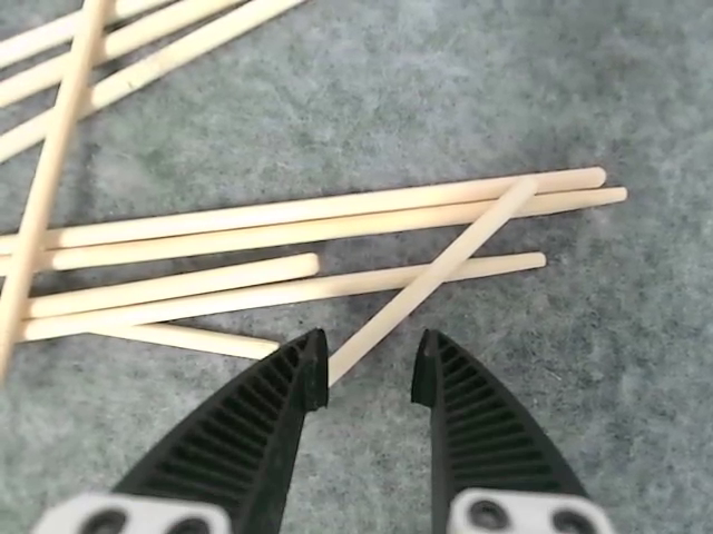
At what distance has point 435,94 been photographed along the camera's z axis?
0.141m

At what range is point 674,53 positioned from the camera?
0.463ft

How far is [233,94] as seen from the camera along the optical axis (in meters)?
0.141

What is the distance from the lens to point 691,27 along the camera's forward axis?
0.141 metres

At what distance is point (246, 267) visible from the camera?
0.447 feet

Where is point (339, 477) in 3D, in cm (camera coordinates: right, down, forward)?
(-0.3, 6.0, 14.0)

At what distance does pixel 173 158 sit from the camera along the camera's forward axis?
0.141 metres

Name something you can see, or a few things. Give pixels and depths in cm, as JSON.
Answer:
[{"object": "slanted chopstick", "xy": [435, 279], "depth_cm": 12.9}]

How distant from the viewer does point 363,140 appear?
0.141 metres

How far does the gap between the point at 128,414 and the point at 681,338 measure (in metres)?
0.155

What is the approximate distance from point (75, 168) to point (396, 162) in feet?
0.291

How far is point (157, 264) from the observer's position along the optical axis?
0.460 ft

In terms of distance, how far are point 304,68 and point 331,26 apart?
1.4 cm

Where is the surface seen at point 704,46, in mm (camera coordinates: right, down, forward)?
(99, -60, 141)

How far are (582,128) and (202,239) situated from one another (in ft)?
0.357
